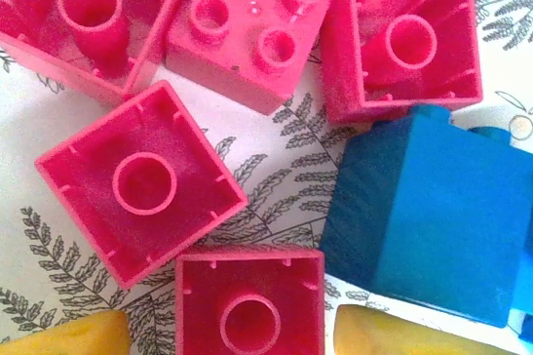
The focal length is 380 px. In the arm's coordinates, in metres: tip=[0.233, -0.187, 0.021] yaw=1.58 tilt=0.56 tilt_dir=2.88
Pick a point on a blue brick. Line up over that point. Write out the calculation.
Blue brick: pixel (427, 216)
Going straight down, the gripper lands at: (231, 326)
Offset right in the picture: about 0.036 m
Offset up in the picture: about 0.026 m
Picture right, in the arm's axes = (cos(yaw), sin(yaw)) = (cos(1.58), sin(1.58)) = (-0.009, 1.000)
Picture up, in the arm's axes = (-sin(yaw), cos(yaw)) = (-1.000, -0.009)
Move = offset right * picture right + offset up * picture up = 0.036 * (-0.009, 1.000) + 0.026 * (-1.000, -0.009) = (-0.026, 0.036) m
Target = tip + move = (0.233, -0.187) + (-0.026, 0.036) = (0.207, -0.151) m
Distance to move = sqrt((-0.026)^2 + 0.036^2) = 0.044 m
Lined up before the move (within 0.02 m)? 0.044 >= 0.02, so no
